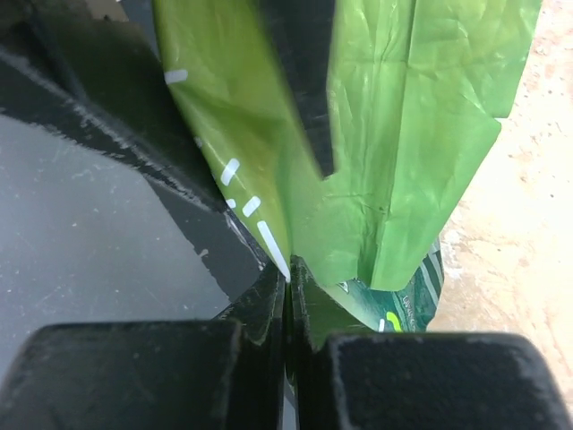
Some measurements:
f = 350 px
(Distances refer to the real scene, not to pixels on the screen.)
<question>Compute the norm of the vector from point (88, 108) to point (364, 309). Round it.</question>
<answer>0.14 m or so.</answer>
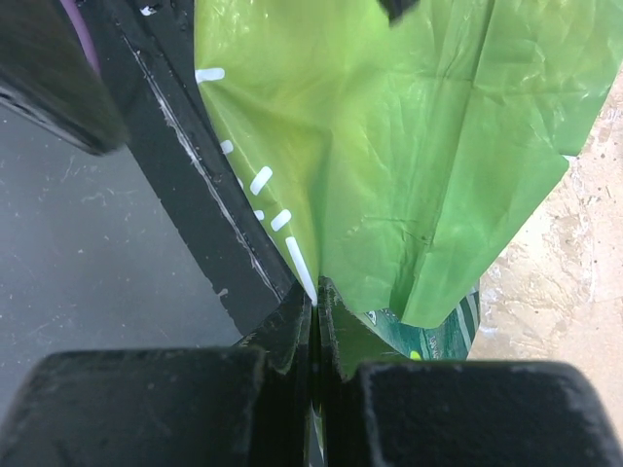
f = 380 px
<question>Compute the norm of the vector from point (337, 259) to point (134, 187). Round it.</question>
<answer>0.25 m or so.</answer>
